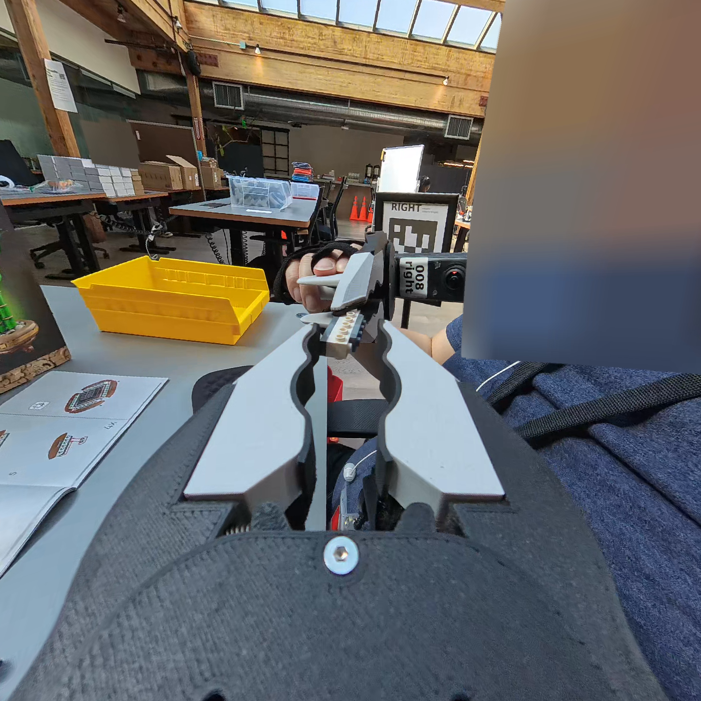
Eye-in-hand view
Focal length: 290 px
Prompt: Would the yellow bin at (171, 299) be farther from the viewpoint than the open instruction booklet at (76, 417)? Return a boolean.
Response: true

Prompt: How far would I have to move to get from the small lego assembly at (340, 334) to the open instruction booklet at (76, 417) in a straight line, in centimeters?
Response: 44.4 cm

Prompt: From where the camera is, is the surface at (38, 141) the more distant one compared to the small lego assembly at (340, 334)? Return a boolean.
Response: true

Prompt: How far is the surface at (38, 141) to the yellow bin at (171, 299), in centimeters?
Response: 679.1 cm

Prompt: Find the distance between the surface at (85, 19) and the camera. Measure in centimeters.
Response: 471.6 cm

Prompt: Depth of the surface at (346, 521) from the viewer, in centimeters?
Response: 25.8 cm

